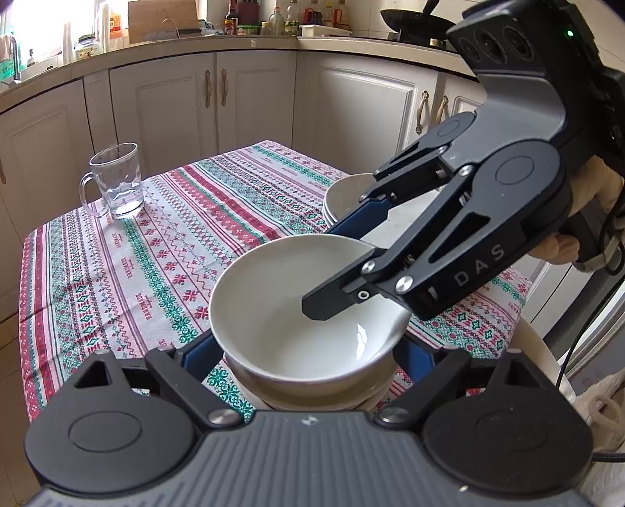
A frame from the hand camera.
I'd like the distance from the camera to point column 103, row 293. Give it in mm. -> 269 millimeters
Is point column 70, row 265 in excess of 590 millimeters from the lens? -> no
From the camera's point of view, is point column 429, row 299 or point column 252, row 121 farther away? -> point column 252, row 121
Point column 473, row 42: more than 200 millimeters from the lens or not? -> no
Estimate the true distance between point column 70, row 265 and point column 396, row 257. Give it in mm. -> 397 millimeters
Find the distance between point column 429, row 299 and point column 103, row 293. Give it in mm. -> 325 millimeters
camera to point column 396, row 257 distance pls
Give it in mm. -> 113 millimeters
